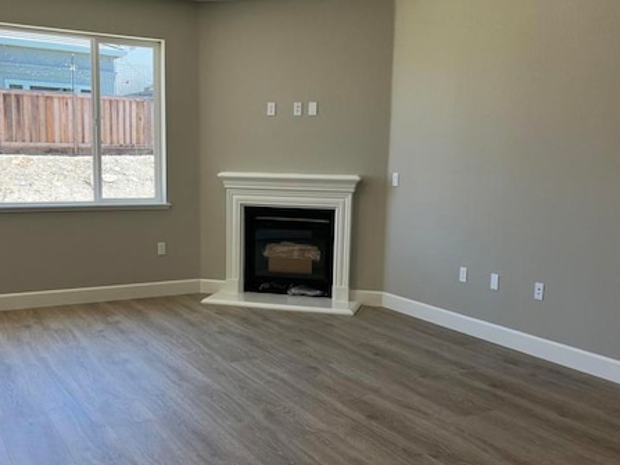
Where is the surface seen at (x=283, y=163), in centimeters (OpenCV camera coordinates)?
(-24, -62, 556)

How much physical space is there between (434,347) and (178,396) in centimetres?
191

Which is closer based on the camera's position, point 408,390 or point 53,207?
point 408,390

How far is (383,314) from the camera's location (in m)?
5.24

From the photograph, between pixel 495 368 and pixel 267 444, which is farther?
pixel 495 368

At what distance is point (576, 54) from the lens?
392cm

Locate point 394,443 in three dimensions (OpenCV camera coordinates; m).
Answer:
(0.39, 0.97, 2.82)

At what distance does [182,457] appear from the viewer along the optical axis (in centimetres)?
260

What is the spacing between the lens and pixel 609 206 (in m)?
3.77

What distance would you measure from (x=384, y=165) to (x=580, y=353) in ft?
7.43

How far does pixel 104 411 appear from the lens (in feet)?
10.0

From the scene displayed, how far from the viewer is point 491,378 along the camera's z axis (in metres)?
3.75

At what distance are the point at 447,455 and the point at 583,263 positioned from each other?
1807 mm

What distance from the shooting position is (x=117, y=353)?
3.97 metres

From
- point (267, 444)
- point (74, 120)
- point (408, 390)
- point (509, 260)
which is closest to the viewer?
point (267, 444)

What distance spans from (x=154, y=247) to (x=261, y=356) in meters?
2.08

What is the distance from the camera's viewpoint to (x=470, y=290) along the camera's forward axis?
4.70 meters

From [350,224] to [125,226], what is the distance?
78.7 inches

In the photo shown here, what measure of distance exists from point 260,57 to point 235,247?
171cm

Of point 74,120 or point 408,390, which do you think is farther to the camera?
point 74,120

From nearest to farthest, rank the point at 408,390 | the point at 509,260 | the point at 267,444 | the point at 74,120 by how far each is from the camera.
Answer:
the point at 267,444, the point at 408,390, the point at 509,260, the point at 74,120

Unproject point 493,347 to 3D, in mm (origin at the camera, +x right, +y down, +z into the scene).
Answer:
(1285, 812, 4380)

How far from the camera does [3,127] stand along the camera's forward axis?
195 inches
